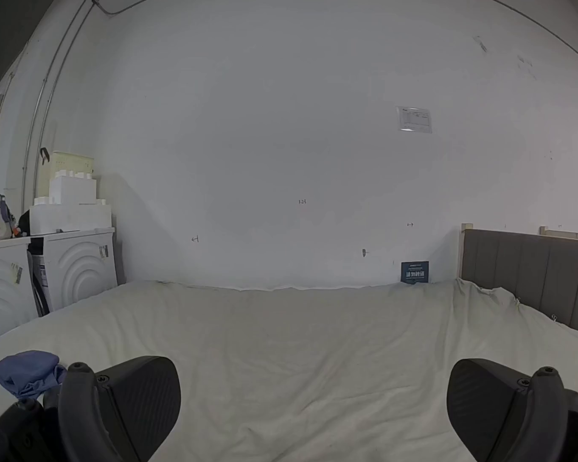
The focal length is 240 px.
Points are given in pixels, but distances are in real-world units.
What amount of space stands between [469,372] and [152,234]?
1657mm

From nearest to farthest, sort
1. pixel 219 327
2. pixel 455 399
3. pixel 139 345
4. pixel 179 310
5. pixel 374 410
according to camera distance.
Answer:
pixel 455 399 → pixel 374 410 → pixel 139 345 → pixel 219 327 → pixel 179 310

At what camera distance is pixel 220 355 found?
0.57 meters

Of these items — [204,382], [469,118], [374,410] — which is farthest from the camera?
[469,118]

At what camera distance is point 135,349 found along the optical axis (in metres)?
0.55

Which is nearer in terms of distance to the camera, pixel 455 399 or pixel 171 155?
pixel 455 399

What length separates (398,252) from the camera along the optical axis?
125.1 centimetres

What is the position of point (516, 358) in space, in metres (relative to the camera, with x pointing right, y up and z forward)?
(0.553, -0.314, 0.351)

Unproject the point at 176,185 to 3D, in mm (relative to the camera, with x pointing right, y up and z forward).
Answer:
(-697, 281, 1385)

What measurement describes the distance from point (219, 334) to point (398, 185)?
3.784 feet

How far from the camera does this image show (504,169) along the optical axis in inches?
44.92

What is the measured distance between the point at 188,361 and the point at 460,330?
0.78 metres

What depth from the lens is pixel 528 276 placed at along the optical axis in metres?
0.57

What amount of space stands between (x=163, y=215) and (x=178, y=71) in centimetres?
101.5

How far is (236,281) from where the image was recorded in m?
1.35

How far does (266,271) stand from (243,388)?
901 millimetres

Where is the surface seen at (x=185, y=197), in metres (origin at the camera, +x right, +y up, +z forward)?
(-0.632, 0.207, 1.380)

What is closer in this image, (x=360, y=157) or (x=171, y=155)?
(x=360, y=157)

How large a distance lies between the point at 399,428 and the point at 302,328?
463 millimetres

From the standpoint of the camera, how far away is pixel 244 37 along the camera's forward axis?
1.30 metres

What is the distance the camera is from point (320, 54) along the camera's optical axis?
1.25 meters

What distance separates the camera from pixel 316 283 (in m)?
1.30

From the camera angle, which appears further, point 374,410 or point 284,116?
point 284,116
